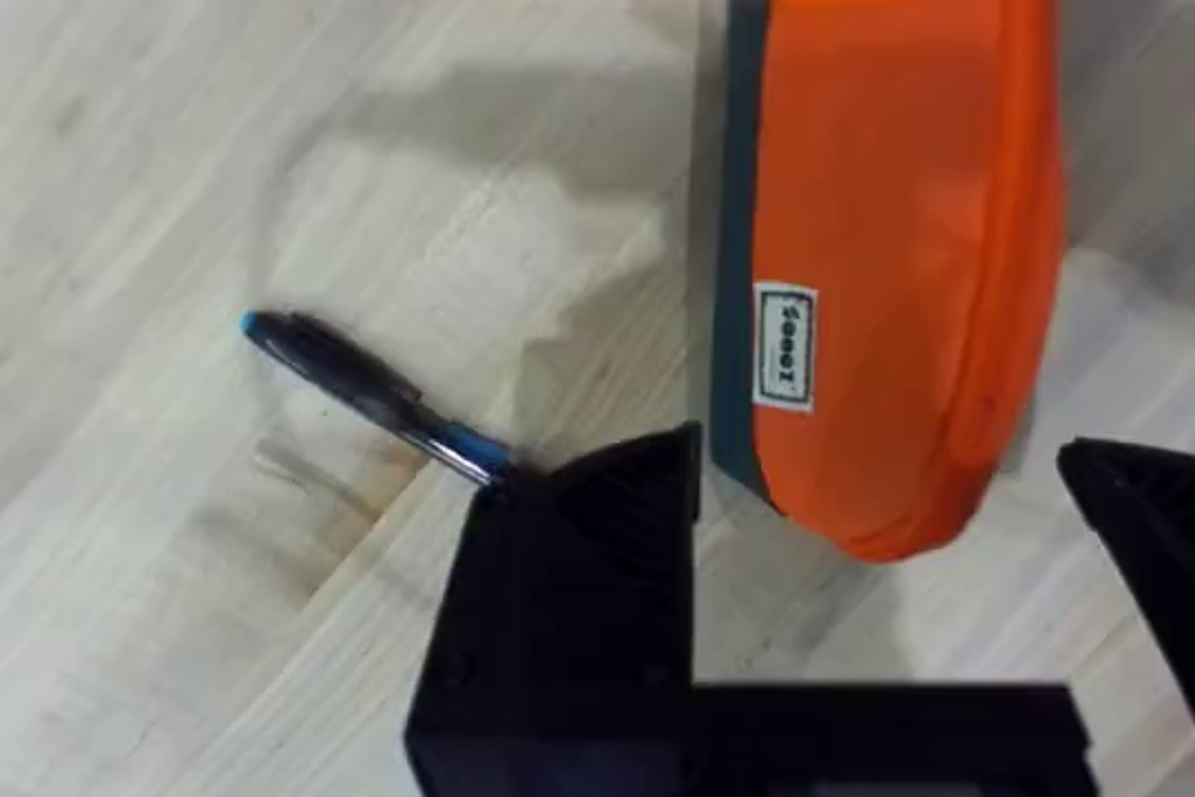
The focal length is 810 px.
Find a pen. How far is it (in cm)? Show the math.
Location: (293, 335)
Endpoints: (255, 312), (503, 473)
Span in pixels = √((503 − 255)² + (473 − 312)²) = 296 px
Actual span ≈ 9.2 cm
Distance from the camera = focal length × actual span / span in pixels = 810 × 9.2 / 296 = 25.2 cm
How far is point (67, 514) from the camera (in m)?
0.261
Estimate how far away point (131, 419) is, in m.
0.258
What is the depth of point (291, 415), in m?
0.264
